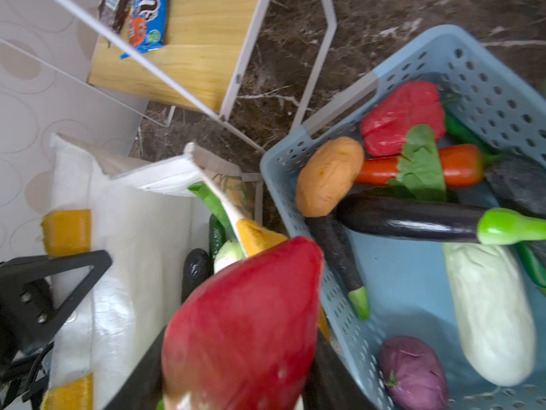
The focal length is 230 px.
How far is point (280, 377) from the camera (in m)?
0.065
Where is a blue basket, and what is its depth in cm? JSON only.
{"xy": [502, 108], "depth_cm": 19.1}
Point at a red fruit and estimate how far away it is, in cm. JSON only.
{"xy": [240, 335], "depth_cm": 6.7}
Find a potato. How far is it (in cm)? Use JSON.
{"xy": [331, 169], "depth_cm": 23.5}
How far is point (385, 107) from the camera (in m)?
0.239
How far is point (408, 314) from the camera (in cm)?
25.1
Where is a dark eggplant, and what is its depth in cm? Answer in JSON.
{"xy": [388, 217], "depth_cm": 22.9}
